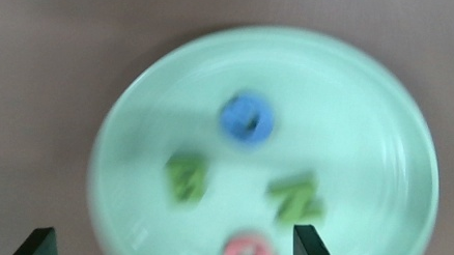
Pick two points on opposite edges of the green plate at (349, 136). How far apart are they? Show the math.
Physical size ≈ 22.5 cm
Edge pixels: (97, 236), (423, 119)
Size in the image = √((423 - 97)² + (236 - 119)²) = 346 px
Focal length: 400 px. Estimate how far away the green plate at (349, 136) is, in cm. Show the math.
Depth = focal length × physical size / size in the image = 400 × 22.5 / 346 = 26.0 cm
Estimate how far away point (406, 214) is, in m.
0.24
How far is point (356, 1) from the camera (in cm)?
22.6
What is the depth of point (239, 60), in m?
0.24
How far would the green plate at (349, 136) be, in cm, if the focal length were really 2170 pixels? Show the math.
Depth = focal length × physical size / size in the image = 2170 × 22.5 / 346 = 141.1 cm
